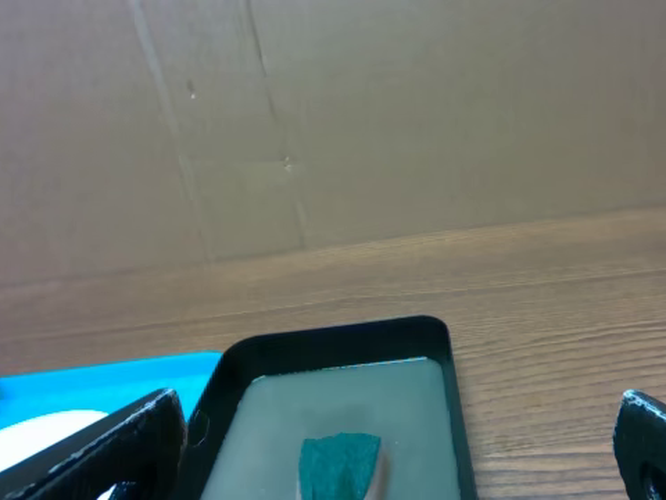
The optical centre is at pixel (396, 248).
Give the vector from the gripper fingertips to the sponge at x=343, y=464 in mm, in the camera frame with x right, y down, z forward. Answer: [-32, 93, 171]
